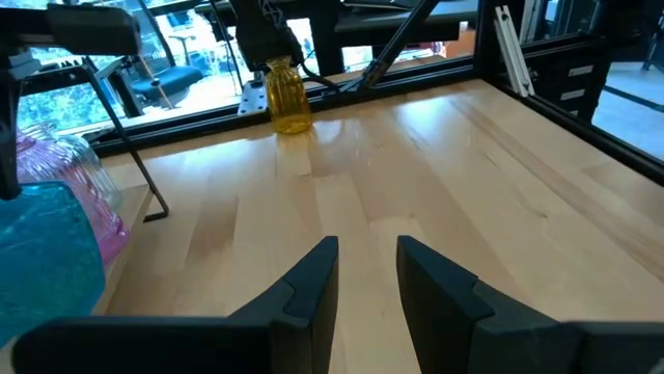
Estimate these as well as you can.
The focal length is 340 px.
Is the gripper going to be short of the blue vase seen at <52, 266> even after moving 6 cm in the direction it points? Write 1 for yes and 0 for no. 1
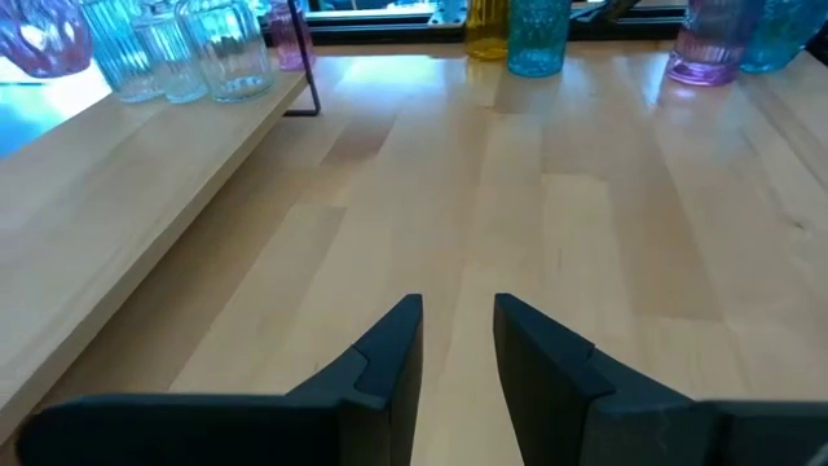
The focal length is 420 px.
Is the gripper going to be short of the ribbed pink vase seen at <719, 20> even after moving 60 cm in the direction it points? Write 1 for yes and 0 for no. 0
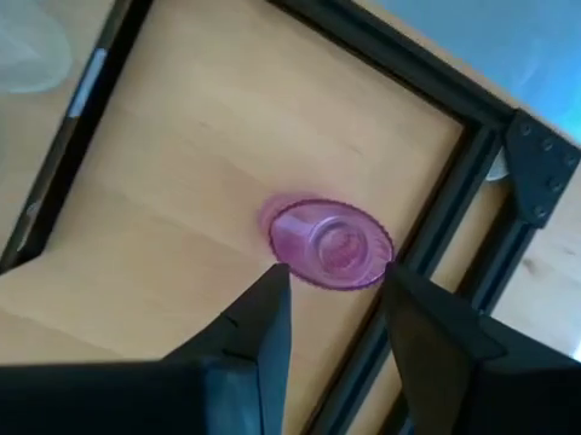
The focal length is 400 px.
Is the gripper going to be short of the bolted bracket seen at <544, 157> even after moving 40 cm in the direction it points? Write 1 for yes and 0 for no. 0
